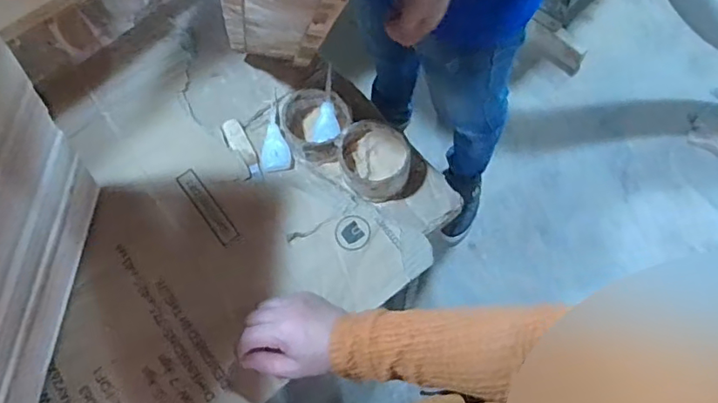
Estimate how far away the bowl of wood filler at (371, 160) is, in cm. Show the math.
Opposite edges: (375, 121), (375, 202)
True size ≈ 9.6 cm
Size in pixels = 202 - 121 = 81 px
Focal length ≈ 540 px
Distance from the camera = focal length * true size / size in pixels = 540 * 9.6 / 81 = 64.0 cm
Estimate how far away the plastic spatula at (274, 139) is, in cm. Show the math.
Opposite edges: (272, 110), (291, 168)
True size ≈ 7.7 cm
Size in pixels = sqrt((291 - 272)^2 + (168 - 110)^2) = 61 px
Distance from the camera = focal length * true size / size in pixels = 540 * 7.7 / 61 = 68.2 cm
